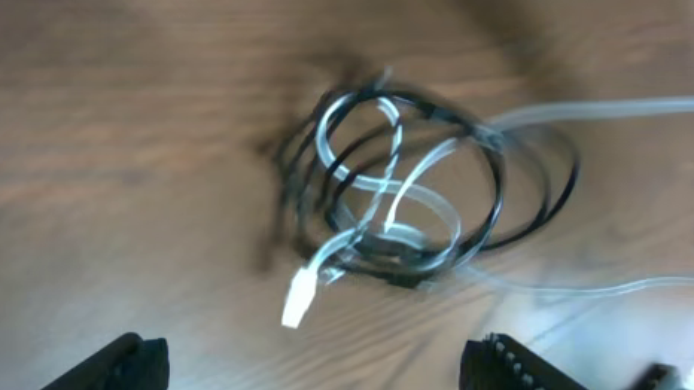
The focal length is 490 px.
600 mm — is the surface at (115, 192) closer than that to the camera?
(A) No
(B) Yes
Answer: (B) Yes
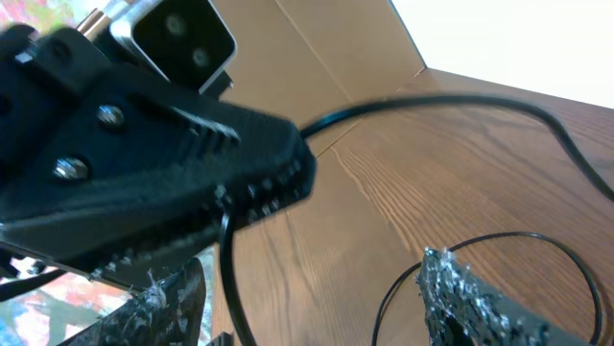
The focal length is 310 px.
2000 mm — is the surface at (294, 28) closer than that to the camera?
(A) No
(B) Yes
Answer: (B) Yes
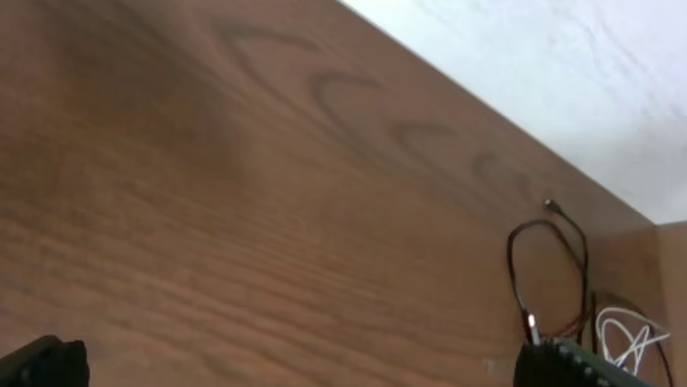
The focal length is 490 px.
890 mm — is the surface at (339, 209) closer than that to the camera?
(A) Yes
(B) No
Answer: (A) Yes
